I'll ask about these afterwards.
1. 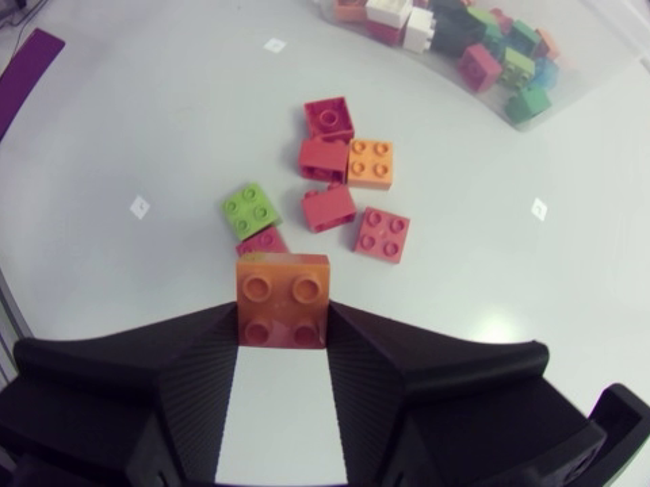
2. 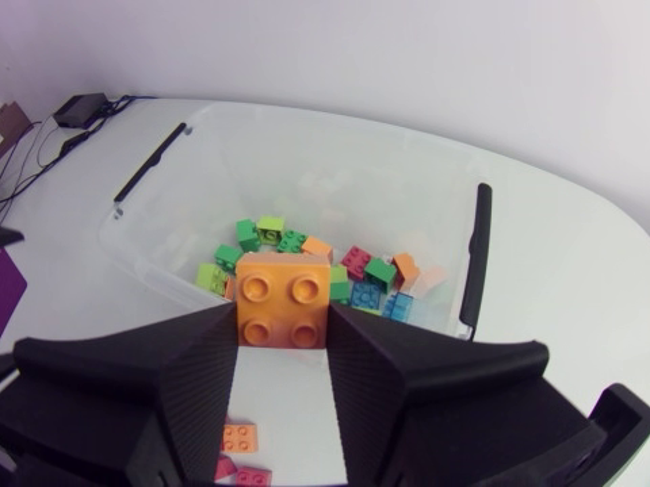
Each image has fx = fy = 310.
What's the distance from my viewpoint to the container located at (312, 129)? roughly 26.3cm
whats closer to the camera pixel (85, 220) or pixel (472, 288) pixel (472, 288)
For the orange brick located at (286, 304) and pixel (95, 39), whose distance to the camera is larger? pixel (95, 39)
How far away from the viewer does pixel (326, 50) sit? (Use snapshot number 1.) roughly 24.4cm
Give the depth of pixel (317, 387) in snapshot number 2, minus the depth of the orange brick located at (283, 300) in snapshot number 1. 20.5cm
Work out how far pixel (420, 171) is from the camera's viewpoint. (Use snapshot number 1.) roughly 22.6cm
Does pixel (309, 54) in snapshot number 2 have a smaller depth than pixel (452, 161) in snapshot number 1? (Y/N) N
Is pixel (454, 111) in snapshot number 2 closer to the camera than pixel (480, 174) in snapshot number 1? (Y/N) N
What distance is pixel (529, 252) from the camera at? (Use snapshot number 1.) roughly 21.4cm
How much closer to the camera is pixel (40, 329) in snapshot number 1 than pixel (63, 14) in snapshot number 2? 21.1cm
